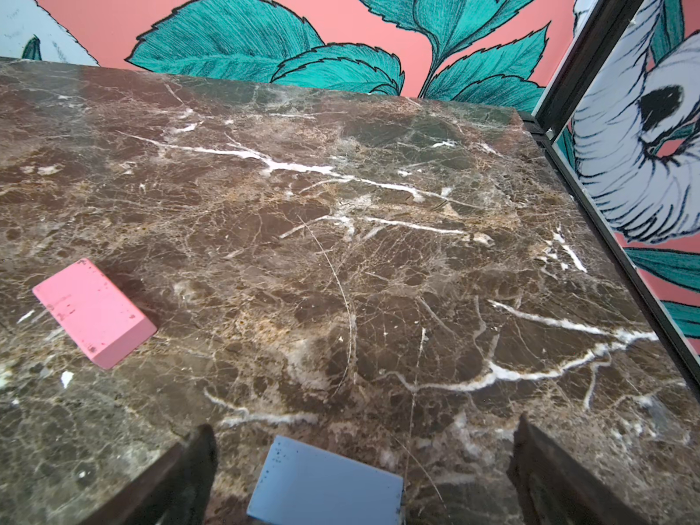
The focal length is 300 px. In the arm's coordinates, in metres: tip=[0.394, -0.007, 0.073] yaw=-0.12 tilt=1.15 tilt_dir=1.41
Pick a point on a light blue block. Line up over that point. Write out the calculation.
Light blue block: at (315, 487)
Going straight down, the gripper lands at: (352, 463)
Offset right in the picture: about -0.016 m
Offset up in the picture: about -0.008 m
Picture right, in the arm's axes = (cos(yaw), sin(yaw)) = (cos(-0.12), sin(-0.12)) = (0.993, -0.120)
Picture up, in the arm's axes = (-sin(yaw), cos(yaw)) = (0.120, 0.993)
Move = offset right * picture right + offset up * picture up = -0.016 * (0.993, -0.120) + (-0.008) * (0.120, 0.993) = (-0.017, -0.006) m
Target = tip + move = (0.394, -0.007) + (-0.017, -0.006) = (0.377, -0.013) m
Distance to move = sqrt((-0.017)^2 + (-0.006)^2) = 0.018 m
Lined up already (within 0.02 m)? 0.018 < 0.02, so yes
